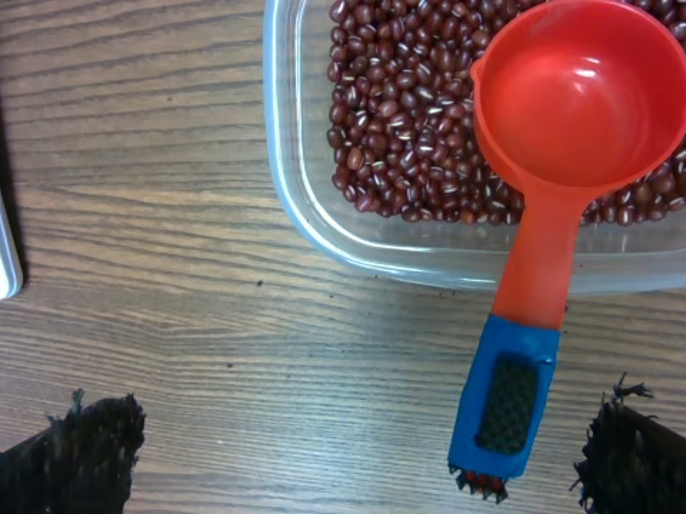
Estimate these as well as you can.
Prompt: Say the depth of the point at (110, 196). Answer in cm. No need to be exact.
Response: It's roughly 25 centimetres from the lens.

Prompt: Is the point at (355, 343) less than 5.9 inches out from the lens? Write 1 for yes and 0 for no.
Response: 0

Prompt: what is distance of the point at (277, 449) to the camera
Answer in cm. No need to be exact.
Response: Roughly 26 centimetres from the viewpoint.

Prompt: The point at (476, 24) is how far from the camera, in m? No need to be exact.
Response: Roughly 0.16 metres from the viewpoint.

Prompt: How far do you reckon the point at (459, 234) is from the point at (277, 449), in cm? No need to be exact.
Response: approx 16 centimetres

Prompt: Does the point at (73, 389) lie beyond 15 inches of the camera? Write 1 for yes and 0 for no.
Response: 0

